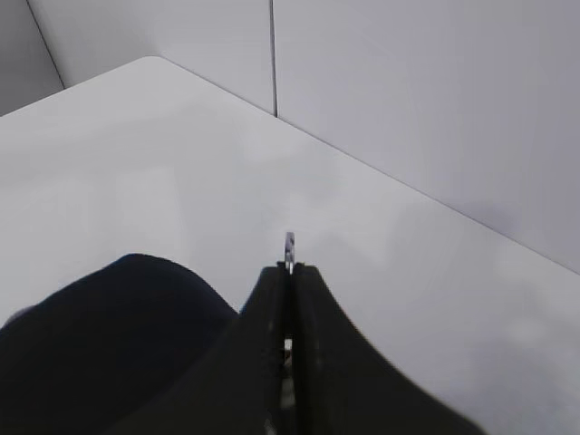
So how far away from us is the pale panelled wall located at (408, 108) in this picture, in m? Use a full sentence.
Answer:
The pale panelled wall located at (408, 108) is at a depth of 0.417 m.
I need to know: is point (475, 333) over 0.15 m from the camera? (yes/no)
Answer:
yes
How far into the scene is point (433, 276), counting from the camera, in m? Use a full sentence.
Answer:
The estimated depth of point (433, 276) from the camera is 0.385 m.
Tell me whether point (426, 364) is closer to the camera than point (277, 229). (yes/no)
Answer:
yes
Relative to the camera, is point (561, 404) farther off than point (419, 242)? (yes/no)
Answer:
no
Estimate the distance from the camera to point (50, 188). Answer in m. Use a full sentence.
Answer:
From the look of it, point (50, 188) is 0.476 m from the camera.
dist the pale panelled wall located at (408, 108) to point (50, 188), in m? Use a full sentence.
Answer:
A string stretched from the pale panelled wall located at (408, 108) to point (50, 188) would measure 0.377 m.
